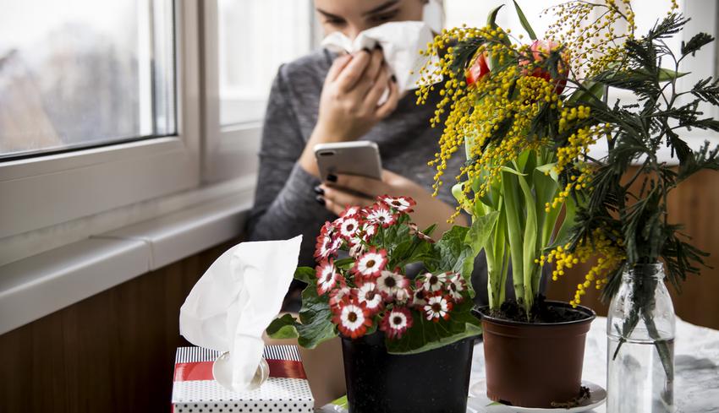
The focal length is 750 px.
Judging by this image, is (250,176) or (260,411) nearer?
(260,411)

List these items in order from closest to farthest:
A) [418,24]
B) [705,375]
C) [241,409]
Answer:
[241,409] → [705,375] → [418,24]

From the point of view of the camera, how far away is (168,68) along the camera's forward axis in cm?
152

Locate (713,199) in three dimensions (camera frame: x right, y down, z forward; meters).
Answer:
(0.80, -0.02, 1.68)

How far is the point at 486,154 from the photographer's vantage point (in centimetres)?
73

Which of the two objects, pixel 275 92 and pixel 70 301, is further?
pixel 275 92

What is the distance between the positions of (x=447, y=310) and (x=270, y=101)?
952 millimetres

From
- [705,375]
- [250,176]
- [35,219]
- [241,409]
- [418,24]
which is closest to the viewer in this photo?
[241,409]

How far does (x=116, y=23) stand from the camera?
1.38 metres

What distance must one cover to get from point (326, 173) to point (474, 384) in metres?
0.60

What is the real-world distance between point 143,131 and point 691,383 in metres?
1.07

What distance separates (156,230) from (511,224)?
2.36 feet

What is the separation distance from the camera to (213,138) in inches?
65.7

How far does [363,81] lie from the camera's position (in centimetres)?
143

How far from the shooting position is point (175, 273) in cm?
139

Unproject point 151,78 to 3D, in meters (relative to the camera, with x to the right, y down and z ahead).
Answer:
(-0.41, -0.25, 1.49)

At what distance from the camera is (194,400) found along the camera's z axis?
2.11 feet

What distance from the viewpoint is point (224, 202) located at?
1.65 metres

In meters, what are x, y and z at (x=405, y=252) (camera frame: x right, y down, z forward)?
(0.04, 0.04, 0.72)

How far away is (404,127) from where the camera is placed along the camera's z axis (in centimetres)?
145

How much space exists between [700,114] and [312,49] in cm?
158

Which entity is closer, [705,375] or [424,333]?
[424,333]

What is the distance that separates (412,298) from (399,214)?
0.10 meters
